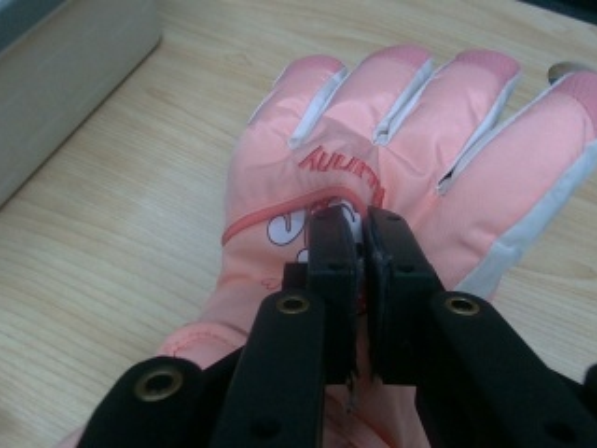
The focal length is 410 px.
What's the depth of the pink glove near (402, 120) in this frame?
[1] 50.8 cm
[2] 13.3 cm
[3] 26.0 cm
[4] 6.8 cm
[2]
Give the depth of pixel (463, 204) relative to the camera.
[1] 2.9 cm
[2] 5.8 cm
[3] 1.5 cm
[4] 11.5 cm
[4]
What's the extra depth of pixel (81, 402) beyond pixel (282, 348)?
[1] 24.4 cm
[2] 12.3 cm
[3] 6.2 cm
[2]
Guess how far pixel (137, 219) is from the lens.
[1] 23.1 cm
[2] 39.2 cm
[1]
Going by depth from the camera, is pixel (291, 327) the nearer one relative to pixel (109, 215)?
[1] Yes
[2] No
[1]
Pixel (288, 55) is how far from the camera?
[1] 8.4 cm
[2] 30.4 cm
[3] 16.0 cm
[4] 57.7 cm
[2]
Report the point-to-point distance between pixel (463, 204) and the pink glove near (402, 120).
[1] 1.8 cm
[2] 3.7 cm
[2]
